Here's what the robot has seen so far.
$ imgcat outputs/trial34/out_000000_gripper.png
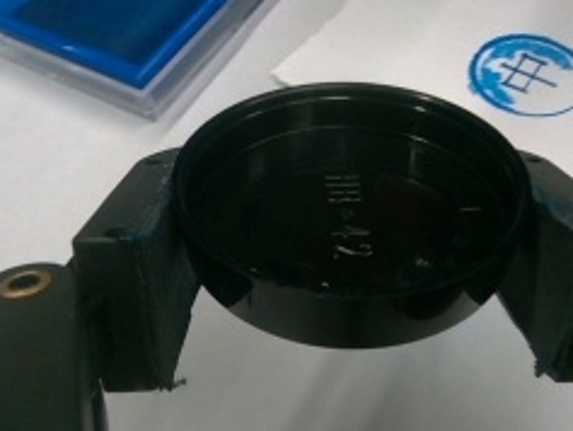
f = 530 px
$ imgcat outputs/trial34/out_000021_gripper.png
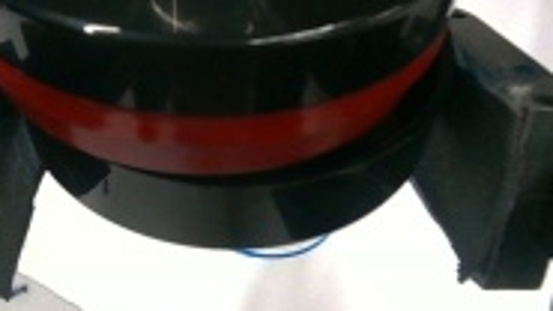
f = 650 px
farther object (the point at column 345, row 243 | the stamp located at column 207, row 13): the point at column 345, row 243
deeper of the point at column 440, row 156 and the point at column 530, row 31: the point at column 530, row 31
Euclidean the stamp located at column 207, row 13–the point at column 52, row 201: 12.2 centimetres
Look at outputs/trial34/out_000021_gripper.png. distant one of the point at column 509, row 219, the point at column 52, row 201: the point at column 52, row 201
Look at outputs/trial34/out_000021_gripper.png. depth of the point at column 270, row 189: 6.5 centimetres
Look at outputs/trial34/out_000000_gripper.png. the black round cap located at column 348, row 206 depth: 8.9 centimetres
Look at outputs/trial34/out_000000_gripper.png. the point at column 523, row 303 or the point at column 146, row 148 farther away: the point at column 146, row 148
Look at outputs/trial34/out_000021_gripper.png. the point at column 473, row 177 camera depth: 8.4 centimetres
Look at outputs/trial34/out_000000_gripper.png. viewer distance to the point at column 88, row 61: 18.6 centimetres
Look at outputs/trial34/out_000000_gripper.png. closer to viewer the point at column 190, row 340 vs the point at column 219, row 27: the point at column 190, row 340
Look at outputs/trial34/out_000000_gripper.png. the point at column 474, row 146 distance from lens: 8.6 centimetres
